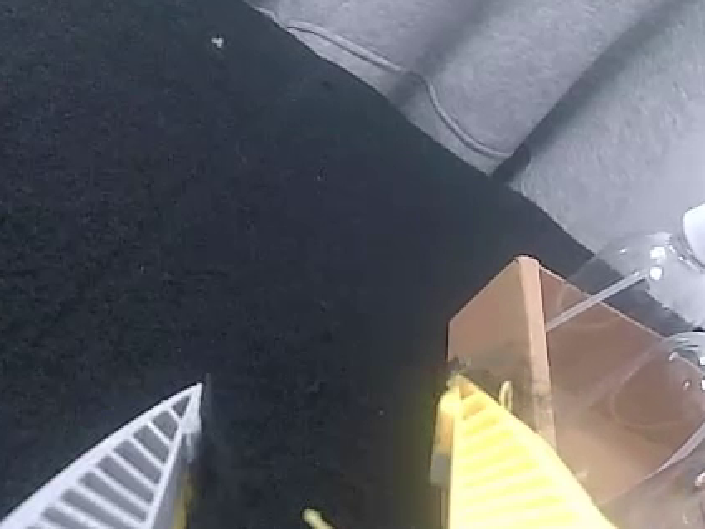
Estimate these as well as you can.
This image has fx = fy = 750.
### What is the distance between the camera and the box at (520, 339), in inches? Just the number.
11.0

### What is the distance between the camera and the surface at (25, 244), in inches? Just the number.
9.8

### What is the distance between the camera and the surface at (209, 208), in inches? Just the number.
12.4

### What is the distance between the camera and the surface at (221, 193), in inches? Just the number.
12.9

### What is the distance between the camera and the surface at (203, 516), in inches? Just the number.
8.5

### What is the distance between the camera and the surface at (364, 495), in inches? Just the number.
10.1

